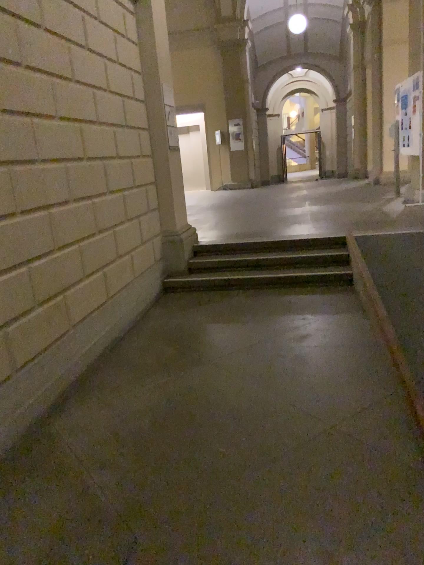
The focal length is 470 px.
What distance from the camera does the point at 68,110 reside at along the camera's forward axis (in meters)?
3.26

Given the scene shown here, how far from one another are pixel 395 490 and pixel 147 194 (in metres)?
3.78

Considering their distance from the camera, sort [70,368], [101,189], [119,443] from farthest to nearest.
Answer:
[101,189], [70,368], [119,443]

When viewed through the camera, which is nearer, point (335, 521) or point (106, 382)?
point (335, 521)

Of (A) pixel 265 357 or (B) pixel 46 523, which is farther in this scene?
(A) pixel 265 357

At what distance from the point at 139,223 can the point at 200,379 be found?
6.78ft

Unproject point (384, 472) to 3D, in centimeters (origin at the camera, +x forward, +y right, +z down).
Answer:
(206, 76, 86)

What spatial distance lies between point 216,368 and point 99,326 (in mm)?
1003

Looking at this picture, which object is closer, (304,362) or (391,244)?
(304,362)

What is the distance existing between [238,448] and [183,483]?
0.35m

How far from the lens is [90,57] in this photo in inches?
145

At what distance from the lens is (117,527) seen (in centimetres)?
188

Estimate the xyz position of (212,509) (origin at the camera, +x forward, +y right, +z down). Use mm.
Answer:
(1923, 4, 959)

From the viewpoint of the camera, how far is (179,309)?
4594mm

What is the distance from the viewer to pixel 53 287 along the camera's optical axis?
296cm

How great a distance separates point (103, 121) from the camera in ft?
12.7

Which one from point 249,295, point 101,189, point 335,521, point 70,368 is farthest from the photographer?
point 249,295

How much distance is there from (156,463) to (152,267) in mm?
2912

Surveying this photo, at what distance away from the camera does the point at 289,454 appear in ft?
7.32

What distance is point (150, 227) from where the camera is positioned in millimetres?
4988

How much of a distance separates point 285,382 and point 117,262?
1847 mm

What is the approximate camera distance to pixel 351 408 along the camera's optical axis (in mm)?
2578

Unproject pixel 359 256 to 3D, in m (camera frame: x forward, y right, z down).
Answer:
(4.53, 1.44, -0.20)
